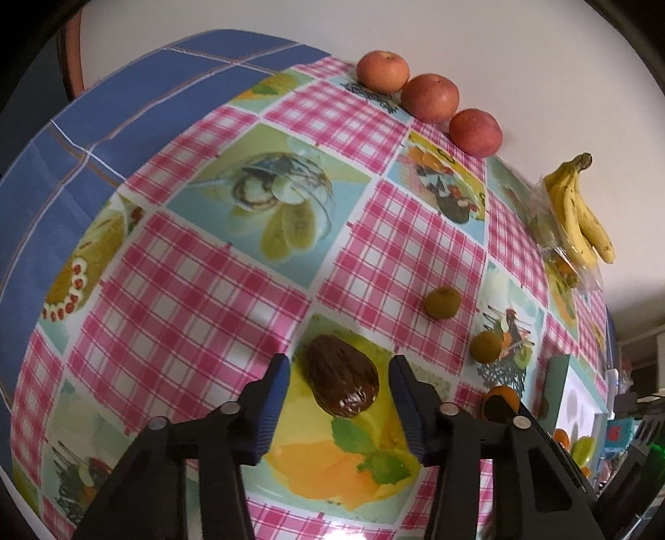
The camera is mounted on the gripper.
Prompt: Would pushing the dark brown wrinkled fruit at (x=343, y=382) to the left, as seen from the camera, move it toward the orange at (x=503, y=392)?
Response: no

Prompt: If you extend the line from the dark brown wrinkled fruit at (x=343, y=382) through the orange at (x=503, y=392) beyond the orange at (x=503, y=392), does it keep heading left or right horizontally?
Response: right

